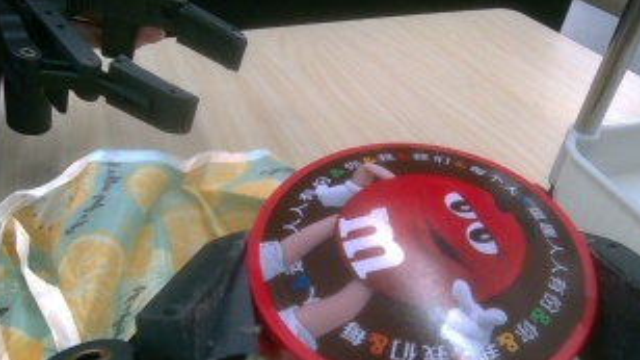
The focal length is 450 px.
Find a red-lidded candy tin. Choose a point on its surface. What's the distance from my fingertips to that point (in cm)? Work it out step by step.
Where the fingertips would meet: at (402, 253), depth ≈ 11.2 cm
Red-lidded candy tin: at (420, 273), depth ≈ 7.7 cm
Ahead = object depth − fingertip depth = 7.7 − 11.2 = -3.5 cm
Right of the fingertips ≈ 0.0 cm
Down from the fingertips ≈ 0.1 cm
Straight-line distance = √(ahead² + right² + down²) = √((-3.5)² + 0.0² + 0.1²) = 3.5 cm
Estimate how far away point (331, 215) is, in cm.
8.5
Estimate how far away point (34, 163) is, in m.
0.302
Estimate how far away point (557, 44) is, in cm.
52.5
